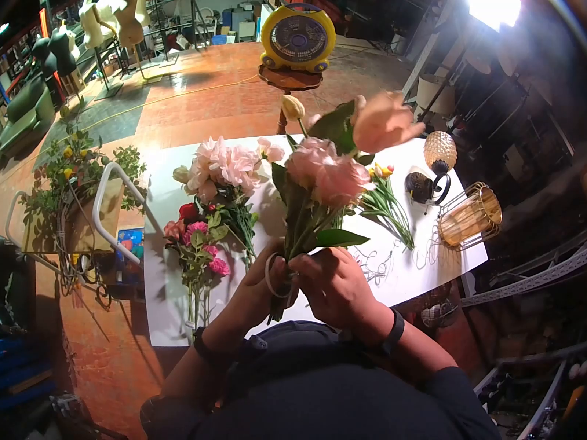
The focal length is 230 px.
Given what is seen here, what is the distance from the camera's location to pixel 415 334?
272 millimetres

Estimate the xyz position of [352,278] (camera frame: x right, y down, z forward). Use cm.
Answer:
(6.8, 6.6, 24.5)

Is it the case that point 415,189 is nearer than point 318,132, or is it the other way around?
point 318,132

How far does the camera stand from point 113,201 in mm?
502

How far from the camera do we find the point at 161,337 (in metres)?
0.51

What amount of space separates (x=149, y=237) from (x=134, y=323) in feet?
3.19

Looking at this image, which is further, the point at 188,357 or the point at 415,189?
the point at 415,189

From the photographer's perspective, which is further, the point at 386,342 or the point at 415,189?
the point at 415,189

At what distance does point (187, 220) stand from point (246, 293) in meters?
0.48

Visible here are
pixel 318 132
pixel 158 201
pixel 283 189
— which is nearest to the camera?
pixel 318 132

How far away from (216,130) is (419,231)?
1.73 m

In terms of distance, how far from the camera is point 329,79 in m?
2.33

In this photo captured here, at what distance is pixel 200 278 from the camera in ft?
1.88

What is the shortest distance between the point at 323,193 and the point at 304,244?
0.07 meters

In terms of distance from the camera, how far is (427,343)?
266 millimetres

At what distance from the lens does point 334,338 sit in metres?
0.33

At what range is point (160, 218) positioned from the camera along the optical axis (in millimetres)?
626

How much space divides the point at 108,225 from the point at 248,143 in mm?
476

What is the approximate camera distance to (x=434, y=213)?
0.82m

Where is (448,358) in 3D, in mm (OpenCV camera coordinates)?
(265, 235, 259)

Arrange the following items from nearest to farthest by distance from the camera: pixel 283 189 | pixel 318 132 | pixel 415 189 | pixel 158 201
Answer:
1. pixel 318 132
2. pixel 283 189
3. pixel 158 201
4. pixel 415 189

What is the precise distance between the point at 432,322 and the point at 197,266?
1.46 metres

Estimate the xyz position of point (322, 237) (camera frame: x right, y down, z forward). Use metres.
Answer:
(0.031, 0.019, 0.241)
